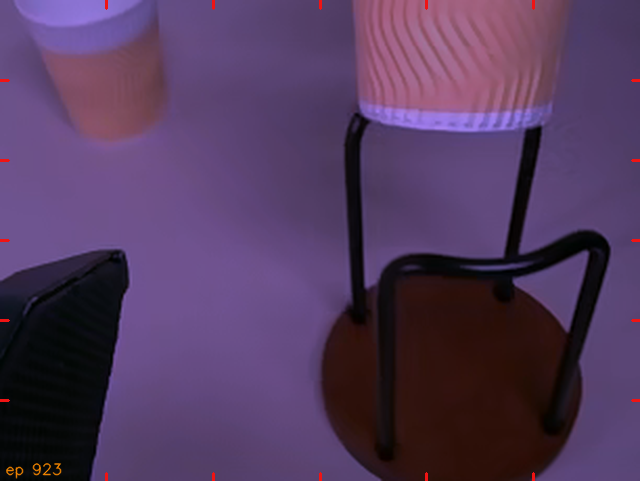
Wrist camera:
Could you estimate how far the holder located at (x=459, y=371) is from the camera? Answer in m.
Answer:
~0.329 meters
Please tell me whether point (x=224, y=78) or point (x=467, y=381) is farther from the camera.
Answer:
Point (x=224, y=78)
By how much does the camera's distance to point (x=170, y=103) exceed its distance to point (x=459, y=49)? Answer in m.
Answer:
~0.234 meters
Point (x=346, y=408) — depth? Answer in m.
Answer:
~0.322 meters
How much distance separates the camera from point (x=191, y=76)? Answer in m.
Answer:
~0.478 meters
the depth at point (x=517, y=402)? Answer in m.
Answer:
~0.319 meters
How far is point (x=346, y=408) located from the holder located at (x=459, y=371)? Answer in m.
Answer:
~0.047 meters
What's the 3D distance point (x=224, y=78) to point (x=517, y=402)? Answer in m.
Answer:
~0.256 meters
